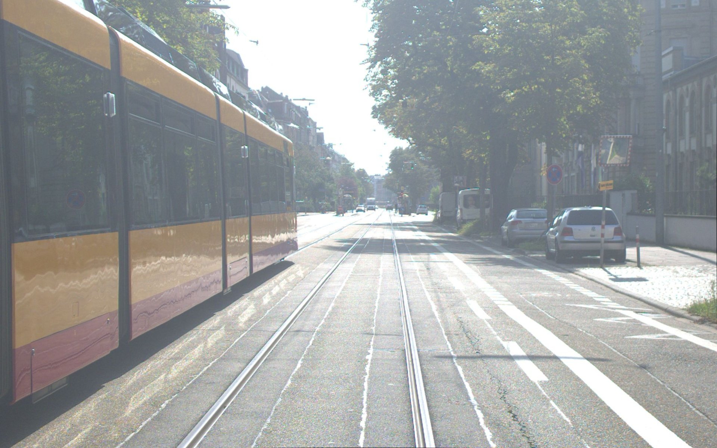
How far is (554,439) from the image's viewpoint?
323 inches

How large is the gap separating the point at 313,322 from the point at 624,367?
197 inches

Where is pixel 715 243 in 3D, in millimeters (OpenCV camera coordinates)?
(10330, 683, 36784)

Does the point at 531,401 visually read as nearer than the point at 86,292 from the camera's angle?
No

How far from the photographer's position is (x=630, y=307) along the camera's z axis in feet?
64.8

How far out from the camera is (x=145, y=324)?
1139 cm

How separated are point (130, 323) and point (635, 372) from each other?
180 inches

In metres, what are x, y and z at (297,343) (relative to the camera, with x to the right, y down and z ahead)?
(-0.62, 1.30, 13.48)

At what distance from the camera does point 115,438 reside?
26.4 ft

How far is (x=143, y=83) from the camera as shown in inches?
457

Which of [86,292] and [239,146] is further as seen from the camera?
[239,146]

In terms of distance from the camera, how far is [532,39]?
39.4 m

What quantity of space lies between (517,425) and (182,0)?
3712 cm

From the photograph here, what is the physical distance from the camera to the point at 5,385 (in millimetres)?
7238

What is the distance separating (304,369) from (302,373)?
1.55 feet

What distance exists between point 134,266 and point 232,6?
1386 inches

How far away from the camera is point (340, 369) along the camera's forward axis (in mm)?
11449

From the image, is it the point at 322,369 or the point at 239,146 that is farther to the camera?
the point at 239,146

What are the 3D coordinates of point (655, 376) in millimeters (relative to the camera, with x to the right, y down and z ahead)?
(2653, 1383, 11342)

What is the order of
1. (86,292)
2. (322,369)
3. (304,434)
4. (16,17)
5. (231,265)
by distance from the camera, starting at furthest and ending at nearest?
1. (231,265)
2. (322,369)
3. (86,292)
4. (304,434)
5. (16,17)

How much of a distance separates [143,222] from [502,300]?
9.66 metres

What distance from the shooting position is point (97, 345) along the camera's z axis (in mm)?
9441

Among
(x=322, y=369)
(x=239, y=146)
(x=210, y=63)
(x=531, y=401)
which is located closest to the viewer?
(x=531, y=401)
